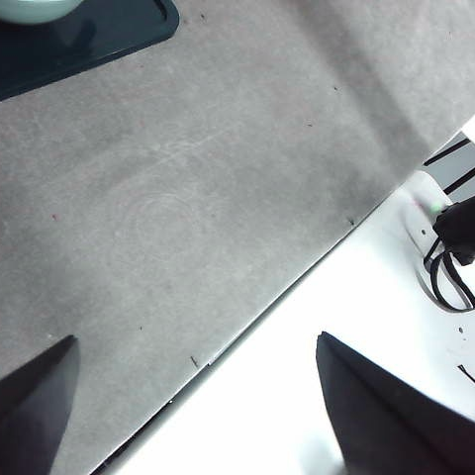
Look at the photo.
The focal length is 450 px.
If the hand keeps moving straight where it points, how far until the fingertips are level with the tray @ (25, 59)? 25.3 cm.
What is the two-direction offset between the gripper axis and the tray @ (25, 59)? Left: 12.9 cm / up: 7.8 cm.
